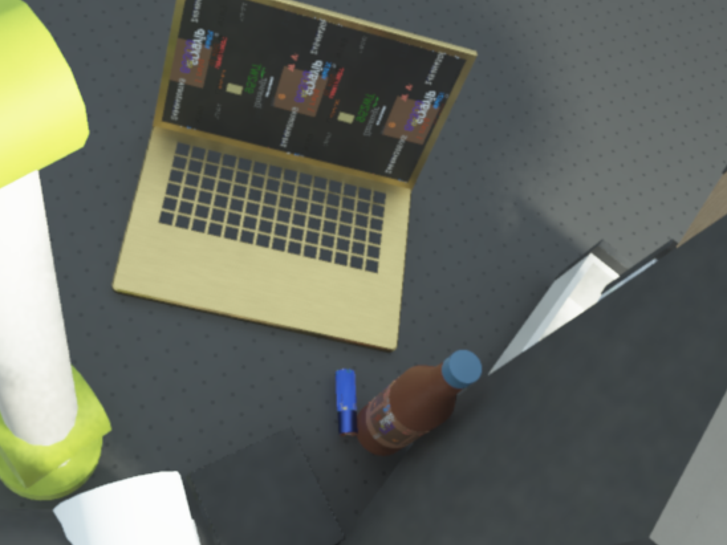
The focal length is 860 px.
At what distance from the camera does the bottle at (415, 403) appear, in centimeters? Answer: 80.9 centimetres.
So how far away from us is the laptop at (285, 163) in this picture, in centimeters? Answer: 104.2 centimetres.
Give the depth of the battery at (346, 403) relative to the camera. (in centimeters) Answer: 93.3 centimetres.
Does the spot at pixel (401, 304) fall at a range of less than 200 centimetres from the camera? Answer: Yes.
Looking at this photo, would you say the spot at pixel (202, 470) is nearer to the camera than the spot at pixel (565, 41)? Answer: Yes.
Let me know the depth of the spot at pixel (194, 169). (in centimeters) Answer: 100.0 centimetres.
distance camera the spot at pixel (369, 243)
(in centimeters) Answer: 103.2 centimetres.
